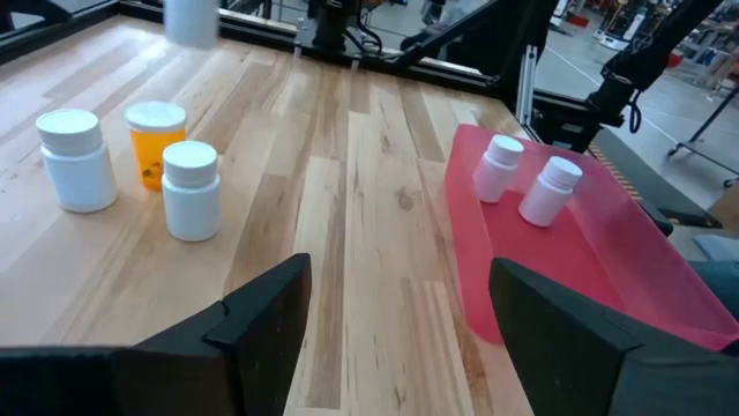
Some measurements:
Prompt: does the gripper need to shift right to line up with the bottle near (75, 154)
Response: no

Prompt: For alignment with the wide white cap near (155, 116), how should the TCP move sideways and vertically in the tool frame, in meters?
Response: left by 0.188 meters, up by 0.025 meters

Prompt: Along the direction of approach, how far does the wide white cap near (155, 116) lie ahead of the tips, in meters?
Response: 0.215 meters

Prompt: The bottle near (75, 154) — how far ahead of the fingertips along the approach axis, in meters?
Response: 0.164 meters

